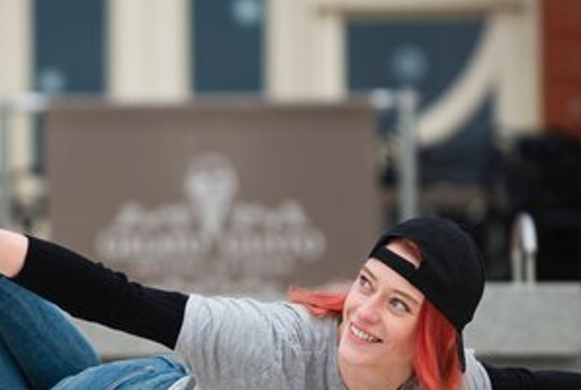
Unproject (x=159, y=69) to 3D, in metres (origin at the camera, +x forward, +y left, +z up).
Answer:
(24.02, 0.82, 0.79)

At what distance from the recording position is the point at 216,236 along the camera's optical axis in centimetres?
1625

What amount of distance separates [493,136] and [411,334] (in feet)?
45.3

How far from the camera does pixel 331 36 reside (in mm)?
24064

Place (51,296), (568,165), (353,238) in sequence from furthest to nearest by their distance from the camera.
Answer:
(568,165), (353,238), (51,296)

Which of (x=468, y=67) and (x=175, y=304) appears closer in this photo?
(x=175, y=304)

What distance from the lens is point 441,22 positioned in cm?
2423

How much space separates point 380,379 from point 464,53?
15852mm

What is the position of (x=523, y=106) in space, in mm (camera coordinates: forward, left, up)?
(24137, -1470, 556)

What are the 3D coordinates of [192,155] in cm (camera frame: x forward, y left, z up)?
(1626, 42, 17)

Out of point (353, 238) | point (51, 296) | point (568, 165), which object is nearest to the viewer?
point (51, 296)

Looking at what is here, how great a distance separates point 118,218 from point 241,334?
7.65 meters

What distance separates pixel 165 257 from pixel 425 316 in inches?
310

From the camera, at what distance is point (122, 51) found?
2403cm

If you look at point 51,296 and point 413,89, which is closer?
point 51,296

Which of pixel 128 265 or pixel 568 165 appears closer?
pixel 128 265

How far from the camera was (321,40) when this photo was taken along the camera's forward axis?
24.1 metres

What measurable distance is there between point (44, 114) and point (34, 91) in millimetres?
7728

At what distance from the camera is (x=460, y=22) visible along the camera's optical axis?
2425cm

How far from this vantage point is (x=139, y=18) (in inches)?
947

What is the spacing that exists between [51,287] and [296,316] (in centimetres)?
74

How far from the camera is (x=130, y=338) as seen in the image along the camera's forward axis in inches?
533

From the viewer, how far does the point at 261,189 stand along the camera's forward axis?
16.2 m
